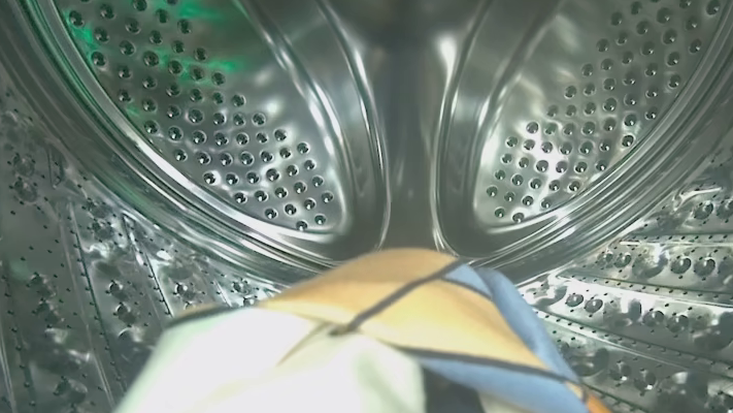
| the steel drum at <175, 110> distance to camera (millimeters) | 391 |
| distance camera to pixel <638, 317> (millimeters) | 329 |
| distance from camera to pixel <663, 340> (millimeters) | 305 |
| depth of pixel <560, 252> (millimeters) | 407 |
